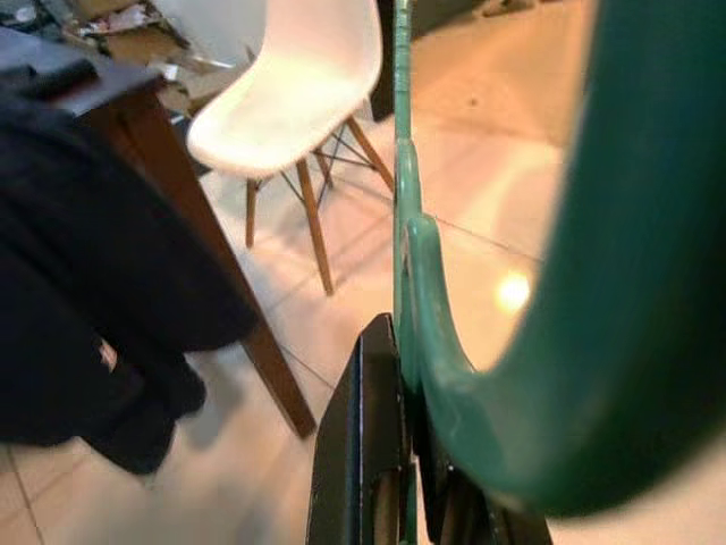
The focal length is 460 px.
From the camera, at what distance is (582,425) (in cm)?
7.0

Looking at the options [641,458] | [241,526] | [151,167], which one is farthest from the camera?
[241,526]

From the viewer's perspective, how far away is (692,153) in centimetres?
7.5

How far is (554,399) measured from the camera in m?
0.072

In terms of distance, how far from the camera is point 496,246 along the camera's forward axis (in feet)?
3.650

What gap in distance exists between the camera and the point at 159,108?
0.430m

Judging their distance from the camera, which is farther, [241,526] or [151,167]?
[241,526]

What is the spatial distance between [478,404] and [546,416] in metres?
0.010

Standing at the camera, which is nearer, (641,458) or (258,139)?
(641,458)

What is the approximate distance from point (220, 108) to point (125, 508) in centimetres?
80.8

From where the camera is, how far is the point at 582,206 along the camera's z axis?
7.9cm

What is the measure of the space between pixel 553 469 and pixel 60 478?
1078mm

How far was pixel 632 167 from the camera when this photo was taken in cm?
7.6

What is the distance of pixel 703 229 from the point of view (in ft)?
0.248

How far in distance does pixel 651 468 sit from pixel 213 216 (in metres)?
0.519

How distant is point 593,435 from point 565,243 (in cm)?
3.1

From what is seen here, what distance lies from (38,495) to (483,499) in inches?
42.68

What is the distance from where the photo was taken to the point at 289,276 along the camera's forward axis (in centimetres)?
114.2

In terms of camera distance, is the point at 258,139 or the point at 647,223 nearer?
the point at 647,223

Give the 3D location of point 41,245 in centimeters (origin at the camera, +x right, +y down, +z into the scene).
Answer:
(-24.6, -1.5, 34.8)

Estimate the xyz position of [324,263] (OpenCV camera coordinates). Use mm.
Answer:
(-93, -3, 1088)

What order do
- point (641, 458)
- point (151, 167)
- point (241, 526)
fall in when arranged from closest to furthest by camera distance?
point (641, 458) < point (151, 167) < point (241, 526)

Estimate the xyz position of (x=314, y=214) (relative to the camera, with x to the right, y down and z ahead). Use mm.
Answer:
(-114, -118, 1060)
